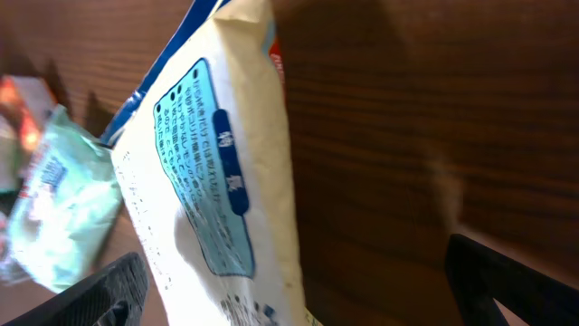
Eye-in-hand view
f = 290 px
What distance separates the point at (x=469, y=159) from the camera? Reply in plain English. The camera is 4.2 inches from the point at (x=469, y=159).
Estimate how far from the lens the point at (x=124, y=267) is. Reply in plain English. I'd say 3.4 inches.
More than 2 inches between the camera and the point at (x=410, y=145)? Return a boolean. True
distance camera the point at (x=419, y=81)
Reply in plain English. Approximately 4.4 inches.
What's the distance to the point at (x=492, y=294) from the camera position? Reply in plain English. That's 2.9 inches.
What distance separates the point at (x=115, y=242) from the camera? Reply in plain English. It's roughly 8.4 inches from the lens.
